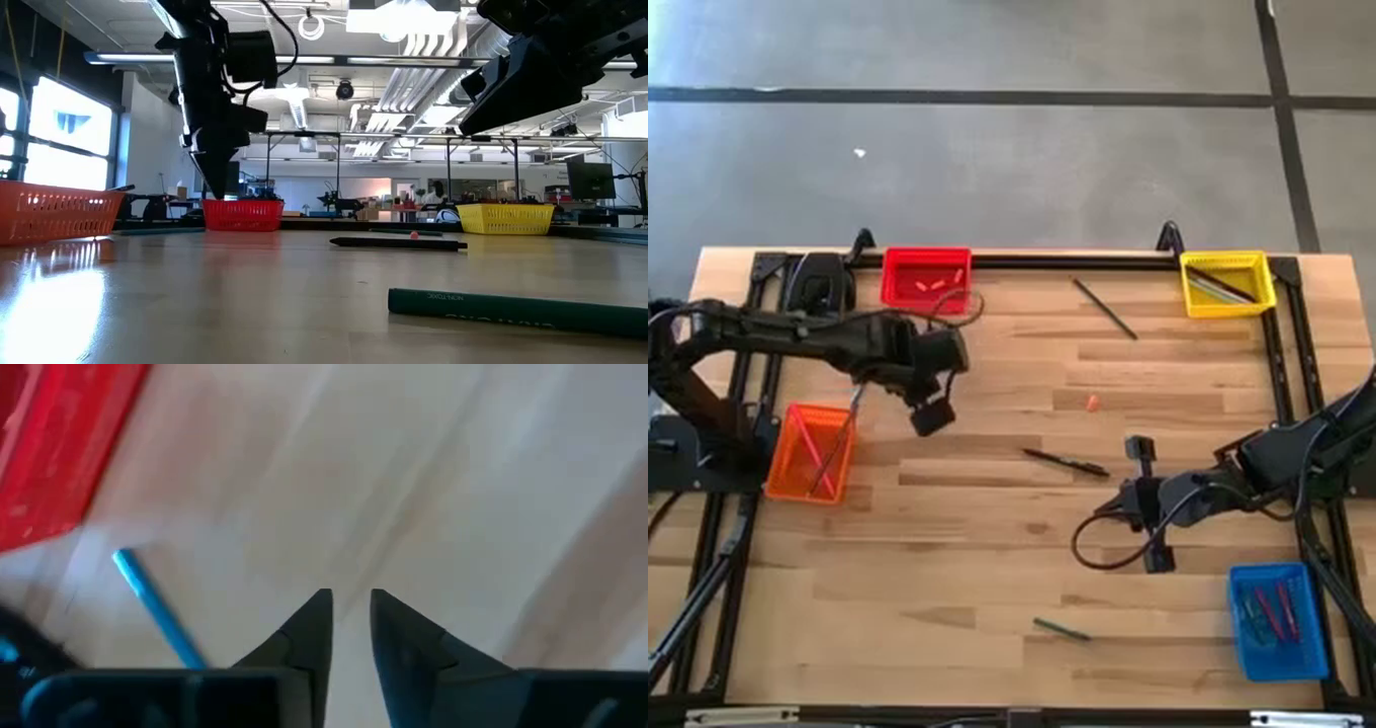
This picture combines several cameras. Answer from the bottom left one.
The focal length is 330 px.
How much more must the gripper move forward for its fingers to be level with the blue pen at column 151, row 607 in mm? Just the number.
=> 68
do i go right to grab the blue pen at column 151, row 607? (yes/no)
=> no
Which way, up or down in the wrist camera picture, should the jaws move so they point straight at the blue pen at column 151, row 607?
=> down
